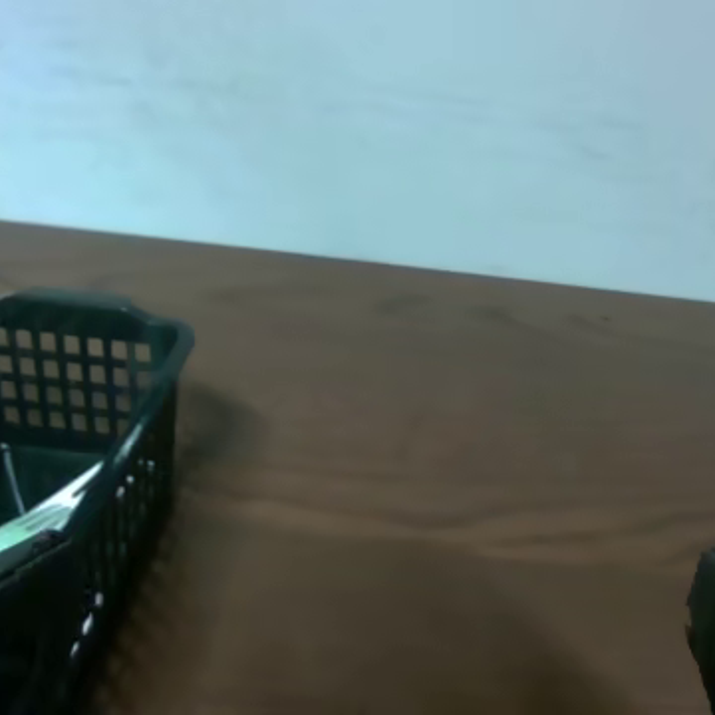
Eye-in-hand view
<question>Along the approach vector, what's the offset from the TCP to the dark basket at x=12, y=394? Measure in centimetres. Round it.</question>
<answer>22 cm.</answer>
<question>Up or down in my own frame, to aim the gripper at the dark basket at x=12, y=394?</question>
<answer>Down.</answer>
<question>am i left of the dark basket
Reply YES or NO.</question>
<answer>NO.</answer>
